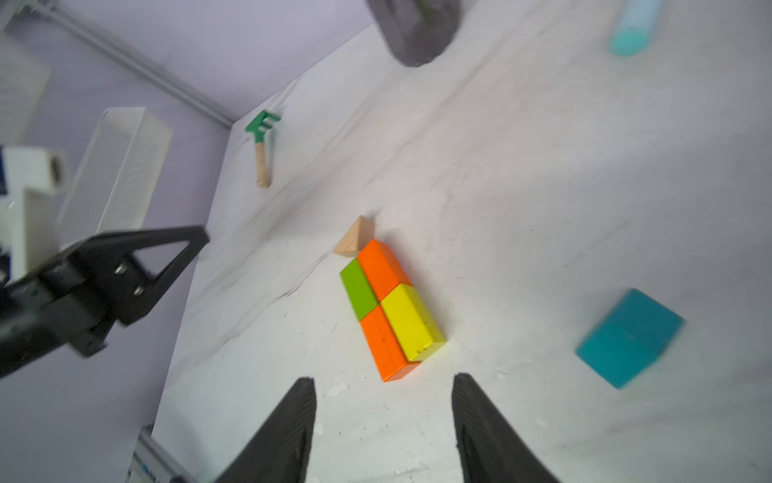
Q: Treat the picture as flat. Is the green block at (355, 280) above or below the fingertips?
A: above
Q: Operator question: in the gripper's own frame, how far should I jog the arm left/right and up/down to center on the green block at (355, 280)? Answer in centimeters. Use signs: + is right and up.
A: -3, -9
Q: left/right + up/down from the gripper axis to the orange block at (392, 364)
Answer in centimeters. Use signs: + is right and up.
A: 1, -12
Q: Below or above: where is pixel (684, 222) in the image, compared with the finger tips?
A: above
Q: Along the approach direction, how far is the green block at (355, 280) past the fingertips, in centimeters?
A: 18
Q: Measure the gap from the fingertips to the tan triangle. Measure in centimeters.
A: 23
